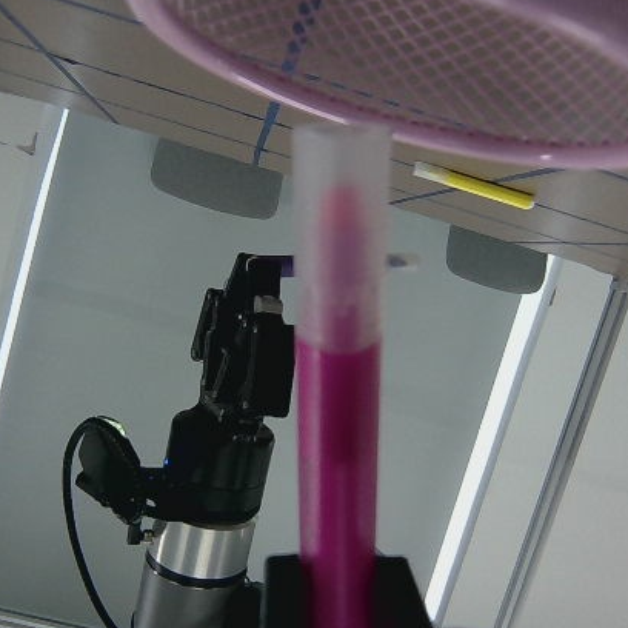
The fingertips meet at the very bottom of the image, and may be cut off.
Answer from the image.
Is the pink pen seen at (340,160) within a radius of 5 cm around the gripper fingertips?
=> no
